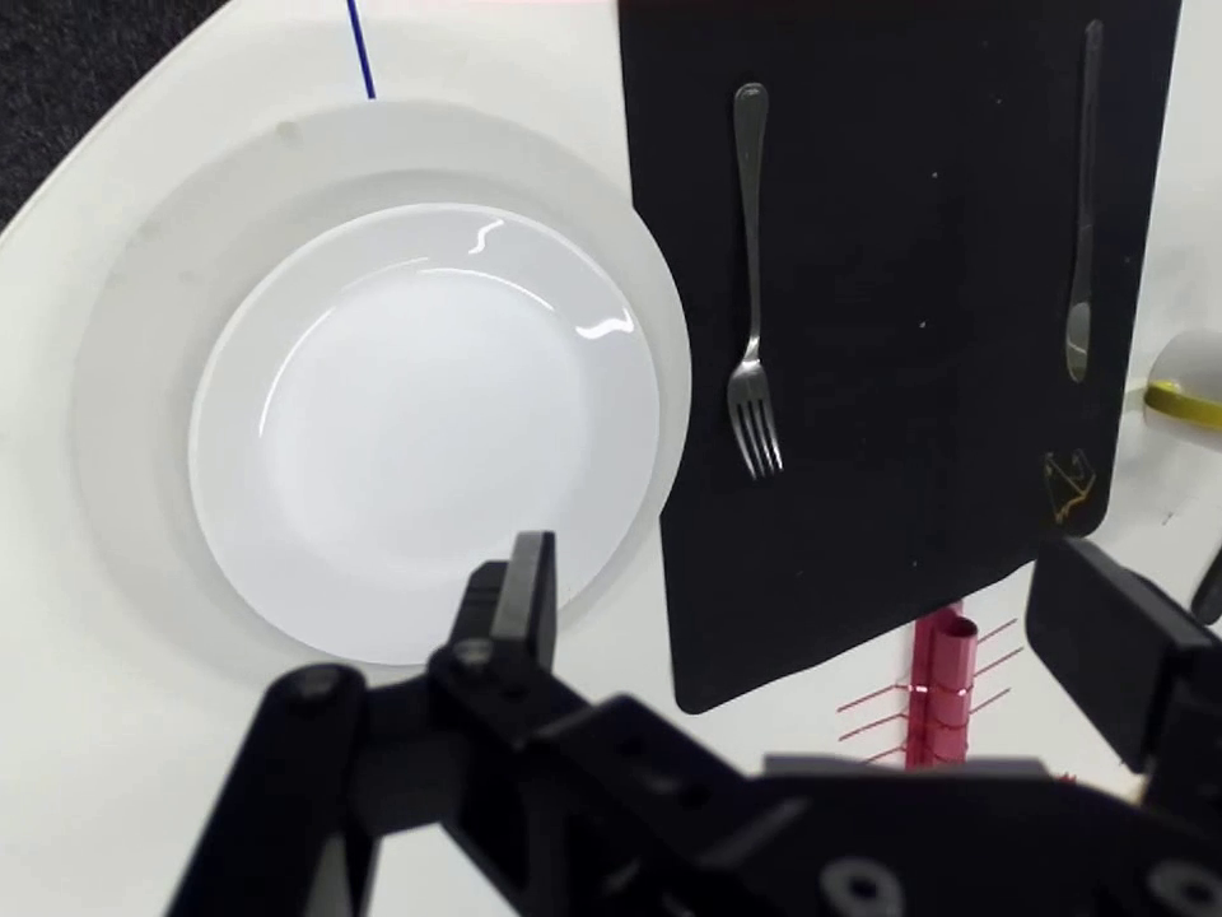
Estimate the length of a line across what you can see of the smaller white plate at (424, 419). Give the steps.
True size ≈ 19.0 cm
Edge pixels: (199, 522), (641, 330)
Size in pixels = sqrt((641 - 199)^2 + (522 - 330)^2) = 482 px
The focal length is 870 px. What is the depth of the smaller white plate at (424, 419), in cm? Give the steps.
Distance from the camera = focal length * true size / size in pixels = 870 * 19.0 / 482 = 34.3 cm
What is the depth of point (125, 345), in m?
0.287
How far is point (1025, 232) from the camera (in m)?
0.501
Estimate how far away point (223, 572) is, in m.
0.325
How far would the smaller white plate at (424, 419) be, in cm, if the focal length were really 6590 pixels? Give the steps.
Distance from the camera = focal length * true size / size in pixels = 6590 * 19.0 / 482 = 259.8 cm
